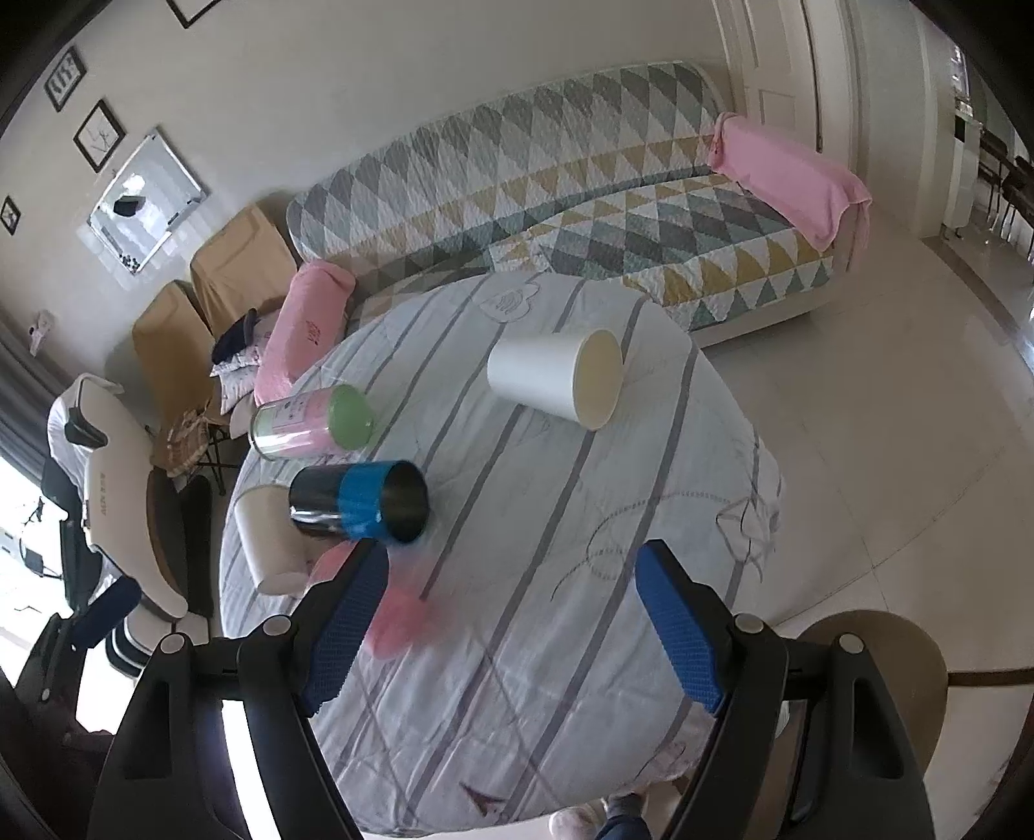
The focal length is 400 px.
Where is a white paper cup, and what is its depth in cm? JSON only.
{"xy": [565, 375], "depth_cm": 25.1}
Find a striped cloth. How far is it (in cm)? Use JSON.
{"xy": [540, 695], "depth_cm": 21.1}
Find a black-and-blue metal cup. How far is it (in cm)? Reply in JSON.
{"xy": [379, 500], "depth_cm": 26.2}
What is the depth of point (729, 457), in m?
0.25
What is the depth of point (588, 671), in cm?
21.0
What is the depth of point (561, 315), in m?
0.37
